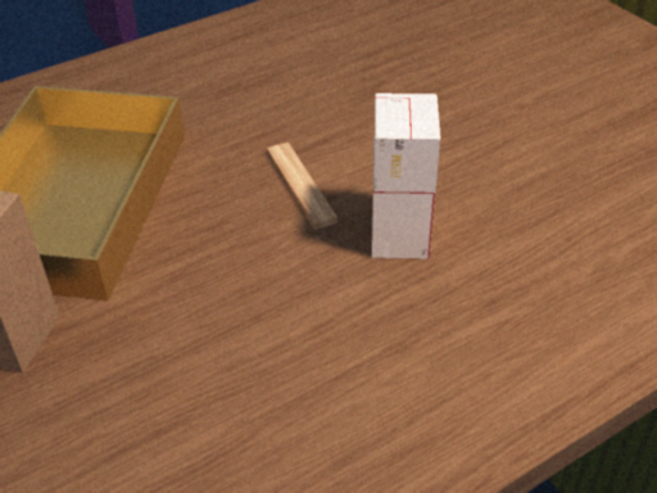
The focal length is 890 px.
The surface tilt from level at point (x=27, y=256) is 90°.
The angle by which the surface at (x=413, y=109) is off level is 0°.
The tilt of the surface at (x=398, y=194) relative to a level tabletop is 90°.
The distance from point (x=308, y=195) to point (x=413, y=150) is 139 millimeters.
